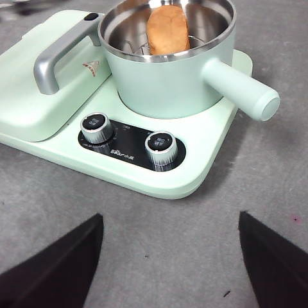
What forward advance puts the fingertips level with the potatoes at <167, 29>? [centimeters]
about 25.3 cm
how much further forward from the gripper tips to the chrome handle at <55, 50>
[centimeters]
about 26.1 cm
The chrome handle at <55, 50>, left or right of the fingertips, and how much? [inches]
left by 5.3 in
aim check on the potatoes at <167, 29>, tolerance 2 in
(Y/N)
N
